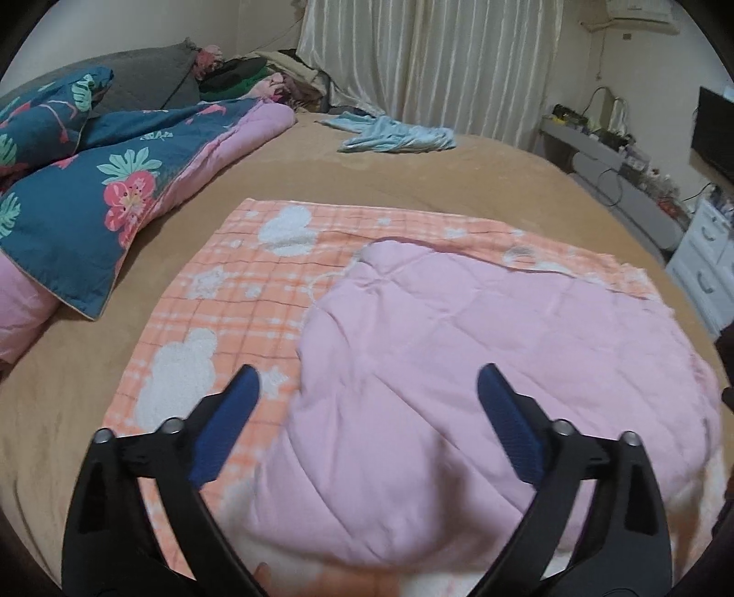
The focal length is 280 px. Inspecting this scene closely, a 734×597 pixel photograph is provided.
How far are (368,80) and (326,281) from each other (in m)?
2.348

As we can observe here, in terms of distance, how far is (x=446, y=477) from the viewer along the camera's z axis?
11.6 cm

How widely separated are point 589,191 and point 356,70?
6.752 feet

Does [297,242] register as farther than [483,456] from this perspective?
Yes

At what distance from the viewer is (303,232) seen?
433mm

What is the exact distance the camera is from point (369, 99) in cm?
202.1

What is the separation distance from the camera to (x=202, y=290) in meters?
0.333

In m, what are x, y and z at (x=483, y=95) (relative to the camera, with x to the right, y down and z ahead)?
(1.025, -1.728, 1.889)

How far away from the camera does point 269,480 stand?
118mm

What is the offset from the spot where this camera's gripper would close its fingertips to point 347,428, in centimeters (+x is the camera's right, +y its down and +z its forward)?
(-1.0, 3.5, 0.3)

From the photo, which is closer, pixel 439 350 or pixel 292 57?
pixel 439 350

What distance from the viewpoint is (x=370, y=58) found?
175.3 cm

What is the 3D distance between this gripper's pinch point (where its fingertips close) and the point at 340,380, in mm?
33

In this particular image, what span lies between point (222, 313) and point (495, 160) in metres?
1.085

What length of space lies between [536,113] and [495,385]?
9.563 ft

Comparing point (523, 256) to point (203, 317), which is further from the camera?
point (523, 256)

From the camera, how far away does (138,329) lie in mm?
277

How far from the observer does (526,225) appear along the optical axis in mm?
539

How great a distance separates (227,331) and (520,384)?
291 millimetres

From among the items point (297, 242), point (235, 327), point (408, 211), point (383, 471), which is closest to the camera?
point (383, 471)

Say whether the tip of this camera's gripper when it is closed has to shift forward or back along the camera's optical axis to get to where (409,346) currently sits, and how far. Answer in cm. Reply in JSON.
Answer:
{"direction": "forward", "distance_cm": 5.3}

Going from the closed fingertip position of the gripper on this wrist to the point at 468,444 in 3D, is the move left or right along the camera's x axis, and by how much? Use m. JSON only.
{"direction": "right", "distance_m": 0.054}

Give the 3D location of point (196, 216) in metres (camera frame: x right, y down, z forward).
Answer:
(-0.339, -0.151, 0.473)

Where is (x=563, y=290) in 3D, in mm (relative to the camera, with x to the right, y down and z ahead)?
(202, -2, 239)

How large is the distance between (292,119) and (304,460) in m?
1.286

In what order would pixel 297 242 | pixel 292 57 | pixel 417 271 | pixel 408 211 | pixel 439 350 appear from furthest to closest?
pixel 292 57 → pixel 408 211 → pixel 297 242 → pixel 417 271 → pixel 439 350

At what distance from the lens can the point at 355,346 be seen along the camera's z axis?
0.180 m
